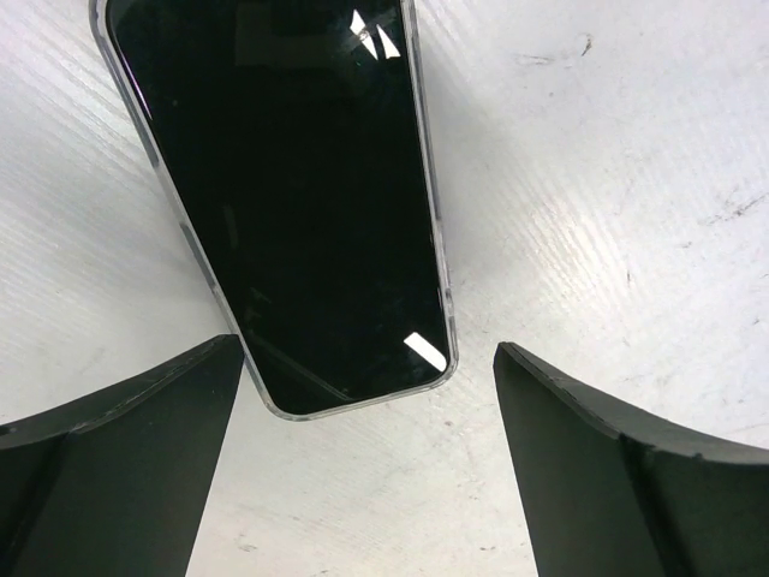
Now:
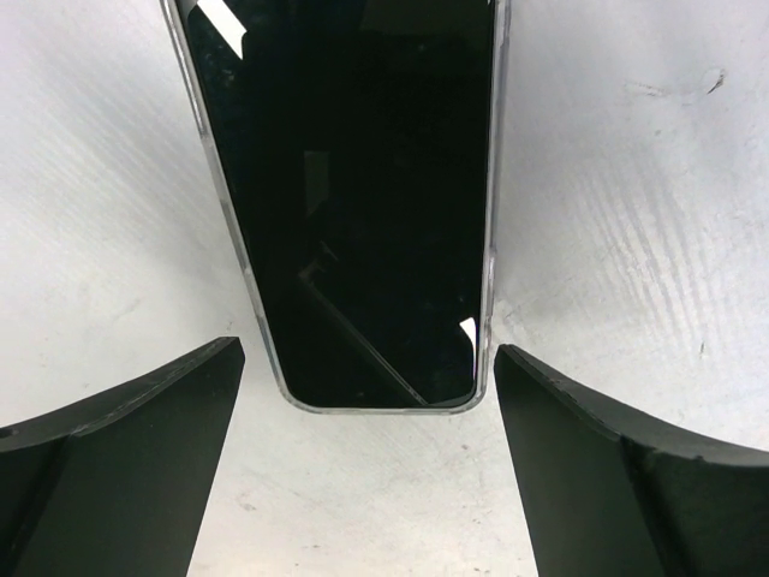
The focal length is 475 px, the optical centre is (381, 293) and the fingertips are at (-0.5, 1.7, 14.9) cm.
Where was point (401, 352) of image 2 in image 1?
[375, 339]
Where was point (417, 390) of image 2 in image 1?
[395, 374]
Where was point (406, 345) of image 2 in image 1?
[378, 330]
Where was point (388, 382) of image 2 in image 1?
[368, 372]
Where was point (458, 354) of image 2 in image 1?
[427, 328]
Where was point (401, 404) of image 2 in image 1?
[382, 392]
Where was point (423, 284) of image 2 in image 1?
[385, 268]
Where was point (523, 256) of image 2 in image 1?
[465, 226]
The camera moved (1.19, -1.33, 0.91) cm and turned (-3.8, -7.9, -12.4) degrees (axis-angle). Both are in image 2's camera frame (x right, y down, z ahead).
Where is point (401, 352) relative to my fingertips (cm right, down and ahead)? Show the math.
In image 1: (375, 339)
Lens distortion: small
With the camera's turn undone = (375, 339) rotated by (3.8, 7.9, 12.4) degrees = (434, 312)
Shift in y = 312 - 352 = -40 px
Pixels from centre = 312 - 293 = 19 px
Depth = (focal length * move down - pixels from centre * move ahead) / shift = (475 * (-1.33) - 19 * 0.91) / (-40) = (-631.75 - 17.29) / (-40) = -649.04 / (-40) = 16.2 cm
Right of the camera = (x - centre x) * depth / focal length = (401 - 381) * 16.2 / 475 = 0.7 cm
Down from the camera = (y - centre y) * depth / focal length = (352 - 293) * 16.2 / 475 = 2.0 cm
Offset = (right, down, depth) - fingertips = (0.7, 2.0, 16.2) - (-0.5, 1.7, 14.9) = (1.2, 0.3, 1.3) cm
Would closing now pinch that exact spot? maybe
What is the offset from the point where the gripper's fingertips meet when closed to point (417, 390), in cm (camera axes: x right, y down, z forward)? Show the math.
In image 1: (395, 374)
Lens distortion: small
With the camera's turn undone = (395, 374) rotated by (3.8, 7.9, 12.4) degrees = (446, 351)
Shift in y = 351 - 390 = -39 px
Pixels from centre = 351 - 293 = 58 px
Depth = (focal length * move down - pixels from centre * move ahead) / shift = (475 * (-1.33) - 58 * 0.91) / (-39) = (-631.75 - 52.78) / (-39) = -684.53 / (-39) = 17.6 cm
Right of the camera = (x - centre x) * depth / focal length = (417 - 381) * 17.6 / 475 = 1.3 cm
Down from the camera = (y - centre y) * depth / focal length = (390 - 293) * 17.6 / 475 = 3.6 cm
Offset = (right, down, depth) - fingertips = (1.3, 3.6, 17.6) - (-0.5, 1.7, 14.9) = (1.8, 1.9, 2.7) cm
Would closing now pinch that exact spot? no
